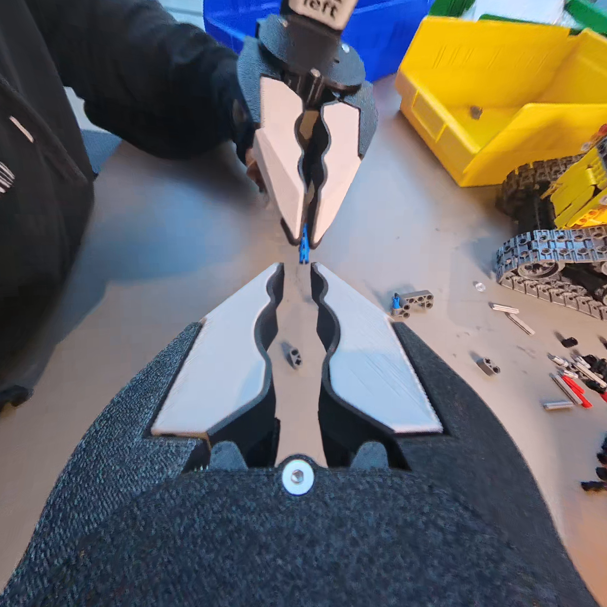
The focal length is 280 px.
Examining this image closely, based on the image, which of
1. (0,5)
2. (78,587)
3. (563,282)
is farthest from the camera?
(563,282)

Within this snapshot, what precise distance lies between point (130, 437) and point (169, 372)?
1.8 centimetres

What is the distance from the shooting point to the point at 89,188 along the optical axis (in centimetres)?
25.5

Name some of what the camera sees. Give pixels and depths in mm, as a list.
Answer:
- yellow bin (493, 102): 461 mm
- blue bin (241, 0): 411 mm
- yellow tracked vehicle model (577, 234): 242 mm
- blue pin (304, 248): 147 mm
- small grey connector (294, 354): 217 mm

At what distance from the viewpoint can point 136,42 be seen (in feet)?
0.868

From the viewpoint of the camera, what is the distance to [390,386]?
7.4 centimetres

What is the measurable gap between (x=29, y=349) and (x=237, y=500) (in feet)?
0.762

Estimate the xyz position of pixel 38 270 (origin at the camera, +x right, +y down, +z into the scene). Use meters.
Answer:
(-0.176, -0.022, 0.185)

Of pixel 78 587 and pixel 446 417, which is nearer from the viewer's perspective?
pixel 78 587

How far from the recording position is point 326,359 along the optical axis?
8.2cm

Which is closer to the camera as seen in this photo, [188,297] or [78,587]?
[78,587]

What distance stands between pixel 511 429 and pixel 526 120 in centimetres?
28.4

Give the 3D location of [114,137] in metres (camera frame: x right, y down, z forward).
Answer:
(-0.220, -0.194, 0.321)

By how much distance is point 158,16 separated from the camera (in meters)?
0.268

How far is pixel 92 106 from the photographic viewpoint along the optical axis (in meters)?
0.320

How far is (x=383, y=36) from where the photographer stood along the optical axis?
39.7cm

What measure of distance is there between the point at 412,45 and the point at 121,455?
1.700 feet

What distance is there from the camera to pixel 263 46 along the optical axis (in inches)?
6.42
